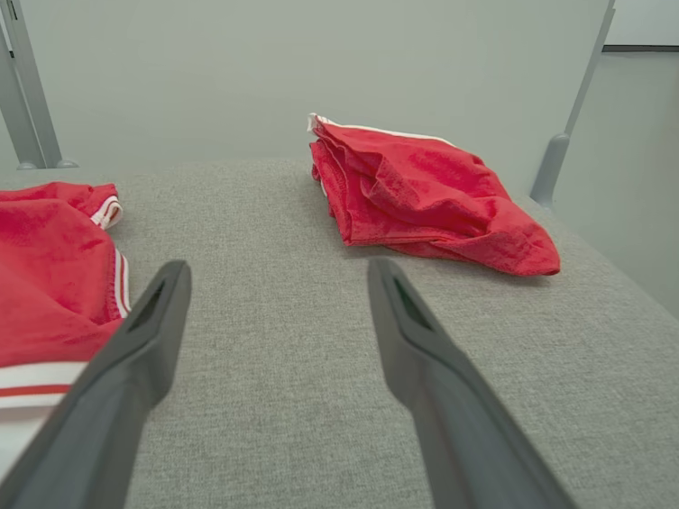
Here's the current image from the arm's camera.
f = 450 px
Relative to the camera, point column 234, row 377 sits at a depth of 22.5 cm.
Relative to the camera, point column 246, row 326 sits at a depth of 25.3 cm.
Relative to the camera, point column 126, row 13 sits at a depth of 61.2 cm.
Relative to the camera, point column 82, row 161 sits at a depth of 71.6 cm.
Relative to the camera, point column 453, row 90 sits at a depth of 82.7 cm.
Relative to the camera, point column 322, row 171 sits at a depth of 33.9 cm.
